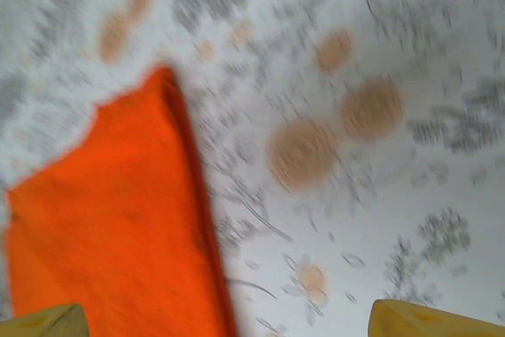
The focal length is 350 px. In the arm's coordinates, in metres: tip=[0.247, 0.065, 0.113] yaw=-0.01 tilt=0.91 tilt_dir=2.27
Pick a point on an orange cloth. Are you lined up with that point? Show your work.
Orange cloth: at (110, 234)
Spot straight below the gripper: (353, 288)
Error right in the picture ≈ -0.179 m
Error up in the picture ≈ 0.034 m
Picture right, in the arm's axes = (cos(yaw), sin(yaw)) = (cos(-0.01), sin(-0.01)) = (1.000, -0.010)
Picture up, in the arm's axes = (-sin(yaw), cos(yaw)) = (0.010, 1.000)
Move = error right × picture right + error up × picture up = -0.179 × (1.000, -0.010) + 0.034 × (0.010, 1.000) = (-0.179, 0.036) m
Target = tip + move = (0.247, 0.065) + (-0.179, 0.036) = (0.068, 0.101) m
Length of the move = √((-0.179)² + 0.036²) = 0.183 m
Lined up (within 0.02 m)? 0.183 ≥ 0.02, so no
